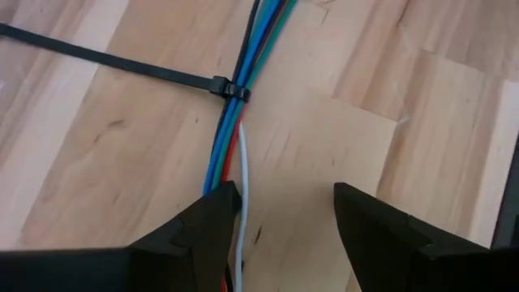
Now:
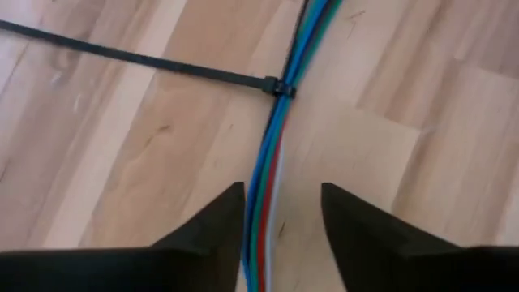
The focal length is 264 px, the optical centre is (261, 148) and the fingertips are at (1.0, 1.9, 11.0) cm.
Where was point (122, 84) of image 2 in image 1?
[57, 76]
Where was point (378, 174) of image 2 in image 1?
[357, 169]
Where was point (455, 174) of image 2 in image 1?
[432, 167]
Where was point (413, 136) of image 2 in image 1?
[391, 128]
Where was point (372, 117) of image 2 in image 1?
[348, 107]
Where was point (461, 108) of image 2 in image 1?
[433, 98]
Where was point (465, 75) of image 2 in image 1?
[435, 66]
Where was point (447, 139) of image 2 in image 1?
[423, 130]
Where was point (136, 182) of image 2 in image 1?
[84, 184]
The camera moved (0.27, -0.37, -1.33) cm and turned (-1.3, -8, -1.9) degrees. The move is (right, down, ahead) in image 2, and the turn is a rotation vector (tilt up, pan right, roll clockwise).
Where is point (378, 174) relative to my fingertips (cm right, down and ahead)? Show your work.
In image 1: (357, 169)
Lens distortion: small
Corrected for the turn = (357, 169) rotated by (1.3, 8, 1.9) degrees = (400, 168)
Shift in x = 400 − 378 = 22 px
Pixels from centre = 400 − 261 = 139 px
Depth = (focal length × move right − pixels from centre × move ahead) ÷ shift = (264 × 0.27 − 139 × (-1.33)) ÷ 22 = (71.28 − (-184.87)) ÷ 22 = 256.15 ÷ 22 = 11.6 cm
Right of the camera = (x − centre x) × depth ÷ focal length = (378 − 261) × 11.6 ÷ 264 = 5.1 cm
Down from the camera = (y − centre y) × depth ÷ focal length = (174 − 148) × 11.6 ÷ 264 = 1.1 cm
Offset = (right, down, depth) − fingertips = (5.1, 1.1, 11.6) − (1.0, 1.9, 11.0) = (4.1, -0.8, 0.6) cm
Would closing now pinch that exact spot? maybe
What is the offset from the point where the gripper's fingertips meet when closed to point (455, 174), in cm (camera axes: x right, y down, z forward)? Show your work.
In image 1: (432, 167)
Lens distortion: small
Corrected for the turn = (432, 167) rotated by (1.3, 8, 1.9) degrees = (489, 170)
Shift in x = 489 − 455 = 34 px
Pixels from centre = 489 − 261 = 228 px
Depth = (focal length × move right − pixels from centre × move ahead) ÷ shift = (264 × 0.27 − 228 × (-1.33)) ÷ 34 = (71.28 − (-303.24)) ÷ 34 = 374.52 ÷ 34 = 11.0 cm
Right of the camera = (x − centre x) × depth ÷ focal length = (455 − 261) × 11.0 ÷ 264 = 8.1 cm
Down from the camera = (y − centre y) × depth ÷ focal length = (174 − 148) × 11.0 ÷ 264 = 1.1 cm
Offset = (right, down, depth) − fingertips = (8.1, 1.1, 11.0) − (1.0, 1.9, 11.0) = (7.1, -0.8, 0.0) cm
Would closing now pinch that exact spot? no
